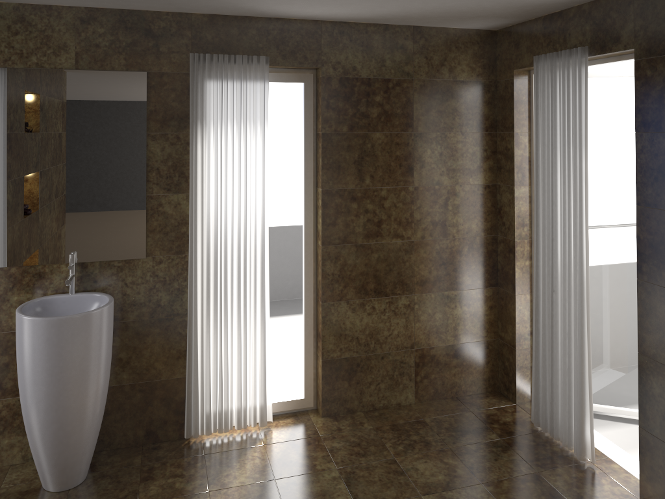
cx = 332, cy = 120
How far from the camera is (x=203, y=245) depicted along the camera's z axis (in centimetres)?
332

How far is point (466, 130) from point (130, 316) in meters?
2.41

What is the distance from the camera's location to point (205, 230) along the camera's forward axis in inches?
130

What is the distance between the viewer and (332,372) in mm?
3542

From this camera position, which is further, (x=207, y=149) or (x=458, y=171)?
(x=458, y=171)

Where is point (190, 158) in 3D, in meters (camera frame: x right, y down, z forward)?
(-0.83, 0.23, 3.29)

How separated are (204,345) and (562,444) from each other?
6.91 ft

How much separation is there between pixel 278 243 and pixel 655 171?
4160 mm

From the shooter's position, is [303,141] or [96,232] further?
[303,141]

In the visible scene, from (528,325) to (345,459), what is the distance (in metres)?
1.48

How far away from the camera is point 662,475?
2604mm

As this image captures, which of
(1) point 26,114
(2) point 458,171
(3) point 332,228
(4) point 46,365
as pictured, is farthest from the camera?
(2) point 458,171

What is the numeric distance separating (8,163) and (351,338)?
2269mm

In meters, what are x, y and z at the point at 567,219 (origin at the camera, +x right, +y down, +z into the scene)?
(1.33, 0.56, 3.18)

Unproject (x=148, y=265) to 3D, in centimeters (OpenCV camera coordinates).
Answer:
(-106, 84, 324)

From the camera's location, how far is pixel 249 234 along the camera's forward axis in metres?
3.38

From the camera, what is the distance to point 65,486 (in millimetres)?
2797

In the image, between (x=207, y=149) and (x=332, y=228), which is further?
(x=332, y=228)

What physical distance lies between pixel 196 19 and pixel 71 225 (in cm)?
137

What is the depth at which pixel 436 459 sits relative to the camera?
3.07 meters

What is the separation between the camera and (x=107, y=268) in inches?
125

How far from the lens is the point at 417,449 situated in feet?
10.4

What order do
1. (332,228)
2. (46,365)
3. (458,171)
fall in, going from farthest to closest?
(458,171), (332,228), (46,365)
